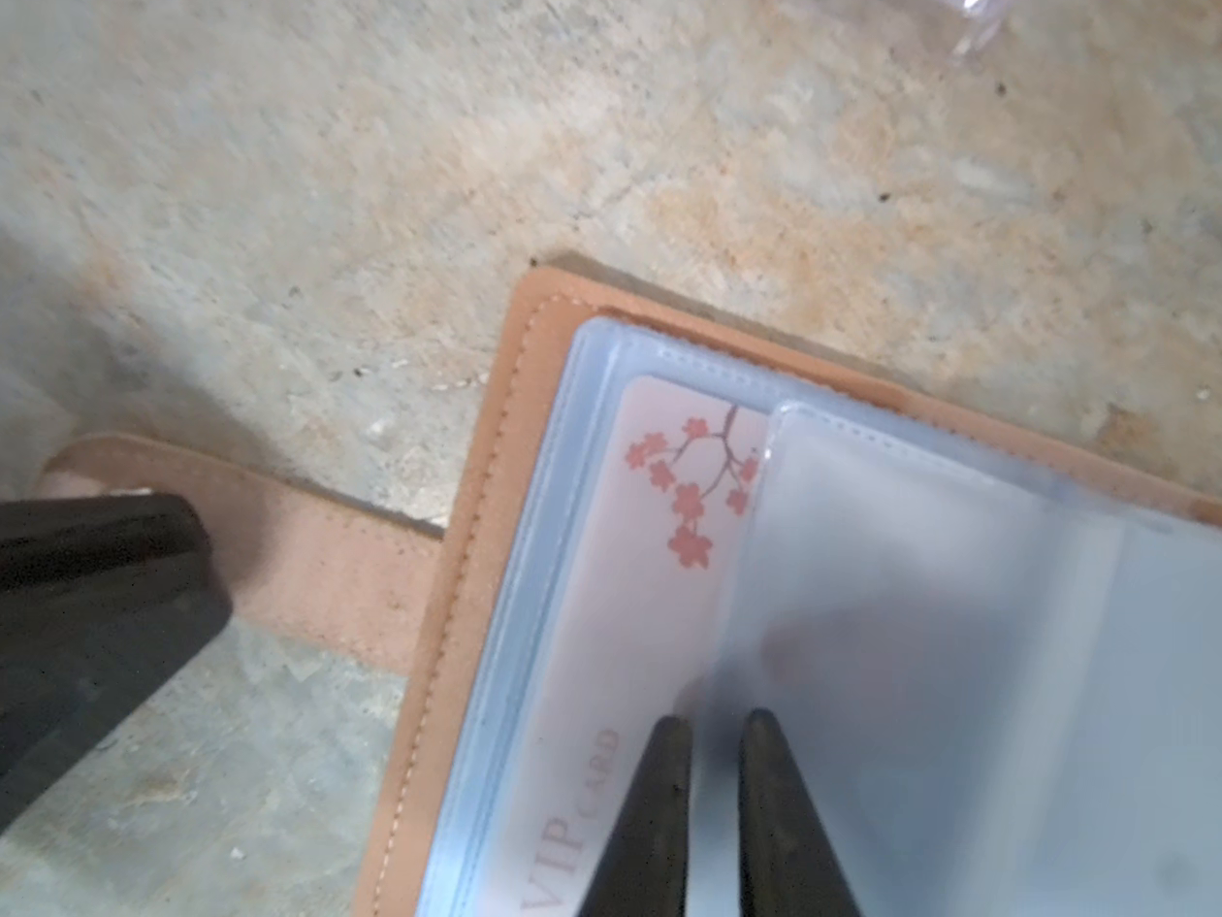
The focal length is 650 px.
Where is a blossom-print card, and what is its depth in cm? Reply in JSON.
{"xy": [630, 632], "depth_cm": 9.7}
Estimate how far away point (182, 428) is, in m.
0.100
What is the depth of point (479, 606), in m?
0.099
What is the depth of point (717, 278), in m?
0.097
